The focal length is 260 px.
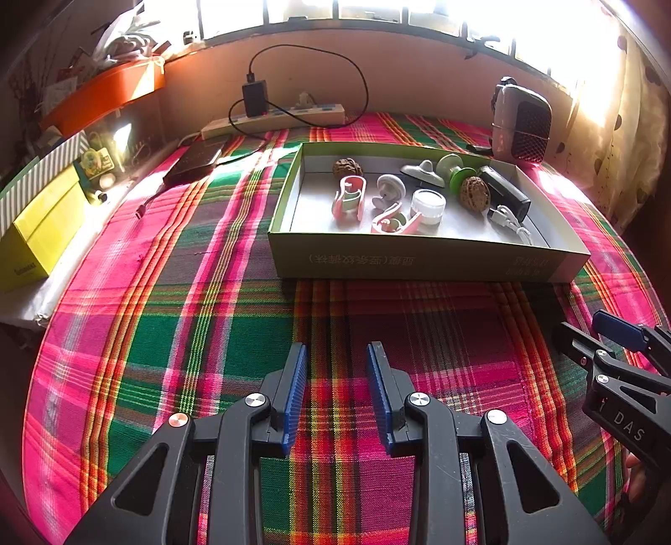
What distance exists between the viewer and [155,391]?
11.1 cm

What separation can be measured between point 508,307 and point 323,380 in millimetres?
128

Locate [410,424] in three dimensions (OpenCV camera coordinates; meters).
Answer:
(0.024, 0.044, 0.071)

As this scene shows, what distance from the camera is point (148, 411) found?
0.338 ft

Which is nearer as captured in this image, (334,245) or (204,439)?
(204,439)

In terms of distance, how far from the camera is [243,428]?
64mm

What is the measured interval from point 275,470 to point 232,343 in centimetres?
7.2

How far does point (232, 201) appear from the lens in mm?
226

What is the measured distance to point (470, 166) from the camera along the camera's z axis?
8.94 inches

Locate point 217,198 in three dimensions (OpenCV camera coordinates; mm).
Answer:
(-118, -87, 230)

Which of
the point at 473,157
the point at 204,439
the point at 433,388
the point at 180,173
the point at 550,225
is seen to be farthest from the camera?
the point at 180,173

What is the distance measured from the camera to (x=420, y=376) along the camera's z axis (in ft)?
0.394

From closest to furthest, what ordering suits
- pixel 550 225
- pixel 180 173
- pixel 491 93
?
pixel 550 225 < pixel 180 173 < pixel 491 93

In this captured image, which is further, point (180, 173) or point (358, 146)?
point (180, 173)

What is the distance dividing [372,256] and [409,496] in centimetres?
12.3

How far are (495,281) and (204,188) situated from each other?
291mm

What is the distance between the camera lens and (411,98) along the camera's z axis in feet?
1.422

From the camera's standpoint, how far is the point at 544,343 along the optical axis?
4.91 inches

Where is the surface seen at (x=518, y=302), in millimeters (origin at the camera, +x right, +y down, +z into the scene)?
(126, 12, 146)

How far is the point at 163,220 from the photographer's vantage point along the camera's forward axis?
0.704ft

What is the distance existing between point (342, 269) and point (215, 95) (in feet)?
1.730

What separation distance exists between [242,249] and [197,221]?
0.073 meters
